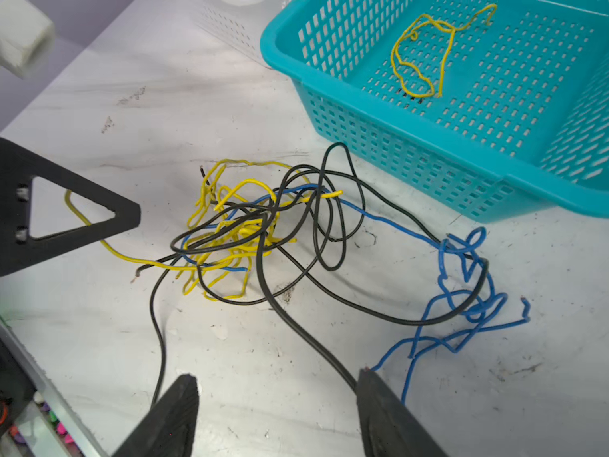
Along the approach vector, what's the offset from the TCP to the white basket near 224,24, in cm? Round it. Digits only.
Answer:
35
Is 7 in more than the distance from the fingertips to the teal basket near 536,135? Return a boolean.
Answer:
False
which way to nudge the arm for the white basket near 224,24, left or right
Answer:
left
